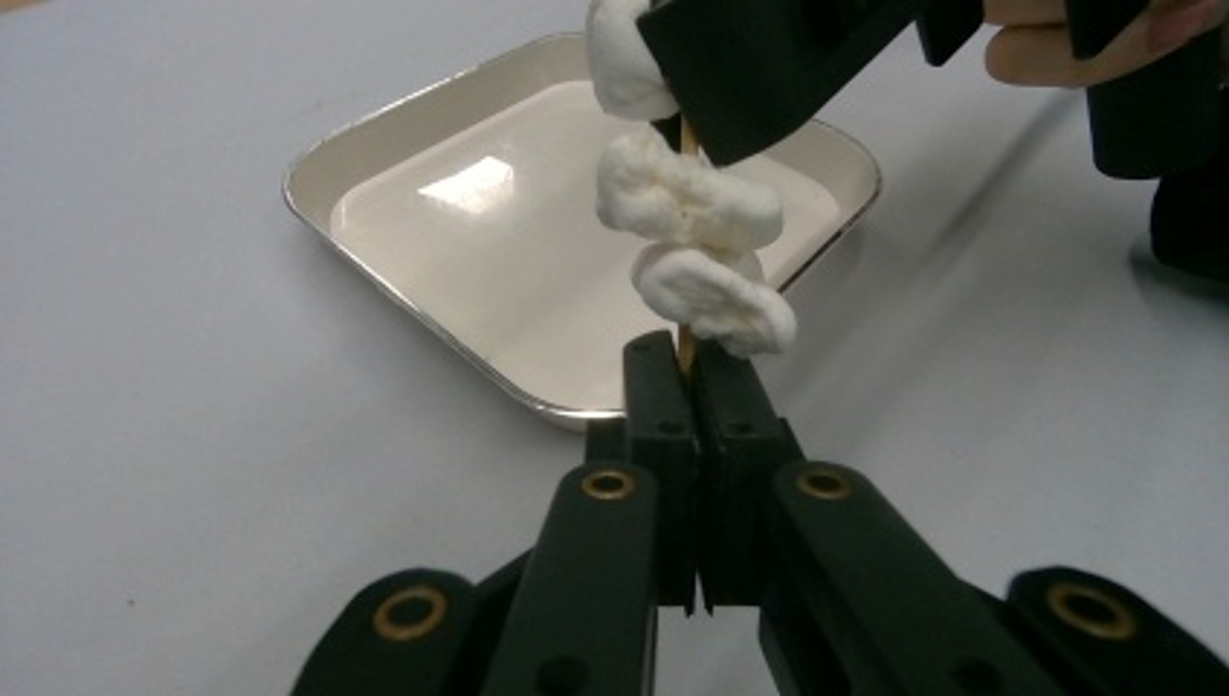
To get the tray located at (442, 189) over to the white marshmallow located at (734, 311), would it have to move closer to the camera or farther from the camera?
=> closer
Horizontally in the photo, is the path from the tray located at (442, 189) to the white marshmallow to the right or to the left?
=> right
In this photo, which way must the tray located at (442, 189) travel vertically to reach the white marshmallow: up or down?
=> down
